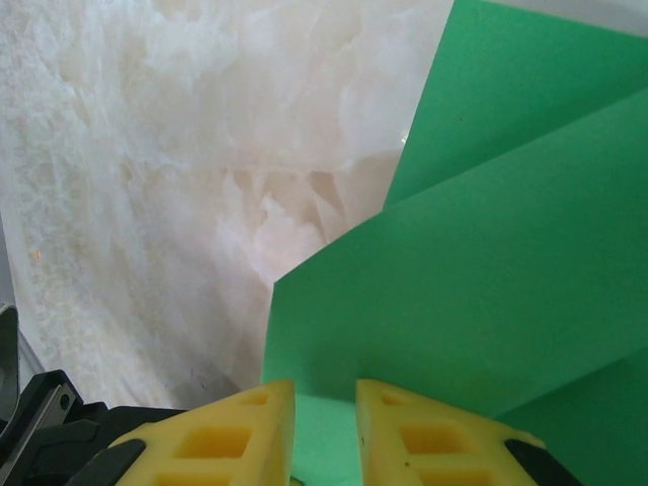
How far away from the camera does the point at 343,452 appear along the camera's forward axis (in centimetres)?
10.2

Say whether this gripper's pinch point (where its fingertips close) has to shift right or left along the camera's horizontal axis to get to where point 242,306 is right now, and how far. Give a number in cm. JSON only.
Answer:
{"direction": "left", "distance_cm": 3.1}

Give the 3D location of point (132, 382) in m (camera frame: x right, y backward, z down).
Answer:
(-0.118, -0.243, 0.083)

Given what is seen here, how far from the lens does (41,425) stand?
138 millimetres

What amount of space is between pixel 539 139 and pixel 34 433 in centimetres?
17.0

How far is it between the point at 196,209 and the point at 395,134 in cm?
9.3

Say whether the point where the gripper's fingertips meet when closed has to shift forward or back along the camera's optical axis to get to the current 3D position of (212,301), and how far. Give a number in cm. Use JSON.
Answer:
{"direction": "forward", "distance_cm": 6.7}

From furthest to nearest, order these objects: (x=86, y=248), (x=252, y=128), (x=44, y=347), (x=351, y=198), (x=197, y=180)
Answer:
1. (x=44, y=347)
2. (x=86, y=248)
3. (x=197, y=180)
4. (x=252, y=128)
5. (x=351, y=198)

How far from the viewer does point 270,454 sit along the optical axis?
0.200ft

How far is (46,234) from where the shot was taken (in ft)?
1.058

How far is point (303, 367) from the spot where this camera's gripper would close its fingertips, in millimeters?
10

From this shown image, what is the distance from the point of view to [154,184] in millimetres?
177

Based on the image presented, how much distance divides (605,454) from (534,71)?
63 mm

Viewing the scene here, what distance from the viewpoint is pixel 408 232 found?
0.077 meters

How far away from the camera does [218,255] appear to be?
0.151 metres

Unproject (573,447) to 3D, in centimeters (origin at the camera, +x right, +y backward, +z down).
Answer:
(4.2, -6.6, 3.4)

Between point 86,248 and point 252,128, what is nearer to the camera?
point 252,128

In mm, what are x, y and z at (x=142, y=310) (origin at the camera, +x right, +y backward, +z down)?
(-97, -212, 34)

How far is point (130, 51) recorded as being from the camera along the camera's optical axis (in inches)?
6.71

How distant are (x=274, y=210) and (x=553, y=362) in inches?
3.38

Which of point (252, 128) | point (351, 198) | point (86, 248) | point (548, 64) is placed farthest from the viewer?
point (86, 248)

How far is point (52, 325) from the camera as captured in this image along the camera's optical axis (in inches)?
14.46

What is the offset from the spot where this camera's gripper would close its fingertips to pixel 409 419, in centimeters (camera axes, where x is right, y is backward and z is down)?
(1.4, 2.3, -0.5)

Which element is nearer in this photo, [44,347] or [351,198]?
[351,198]

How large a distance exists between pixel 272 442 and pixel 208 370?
12.0cm

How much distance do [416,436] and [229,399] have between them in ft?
0.120
